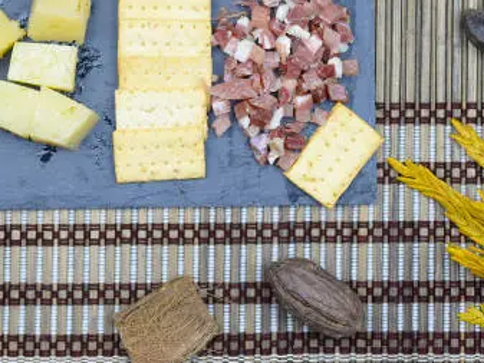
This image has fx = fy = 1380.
1. Please report the distance between the lens and the pile of diced ham at column 280, row 60.
Roughly 37 inches.
2. The nut shell at column 316, row 297 length?
Approximately 3 inches.
3. Tell me the distance from the viewpoint to the nut shell at column 316, row 297.
Estimated at 36 inches.
